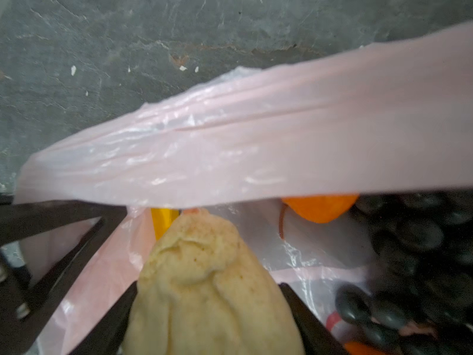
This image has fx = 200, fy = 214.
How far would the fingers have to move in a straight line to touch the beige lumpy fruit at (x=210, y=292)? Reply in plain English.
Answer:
The beige lumpy fruit at (x=210, y=292) is located 3.2 centimeters from the end effector's fingertips.
